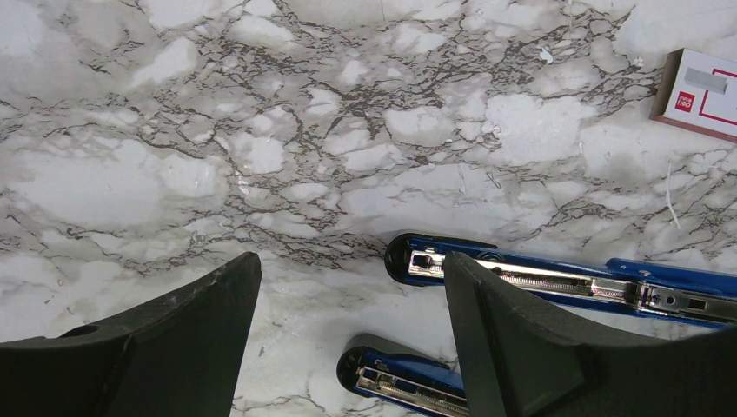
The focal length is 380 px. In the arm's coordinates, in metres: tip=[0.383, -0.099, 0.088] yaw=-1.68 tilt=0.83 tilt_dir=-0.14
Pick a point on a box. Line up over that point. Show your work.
Box: pixel (694, 104)
Spot straight below the gripper: (354, 239)
Offset right in the picture ≈ 0.194 m
Offset up in the picture ≈ 0.078 m
Picture right, in the arm's axes = (cos(yaw), sin(yaw)) = (cos(-1.68), sin(-1.68)) = (-0.109, -0.994)
Picture up, in the arm's axes = (-sin(yaw), cos(yaw)) = (0.994, -0.109)
Move = offset right × picture right + offset up × picture up = 0.194 × (-0.109, -0.994) + 0.078 × (0.994, -0.109) = (0.056, -0.201) m
New position = tip + move = (0.383, -0.099) + (0.056, -0.201) = (0.439, -0.300) m
Distance to move = √(0.056² + (-0.201)²) = 0.209 m
Lined up before the move (within 0.02 m)? 0.209 ≥ 0.02, so no
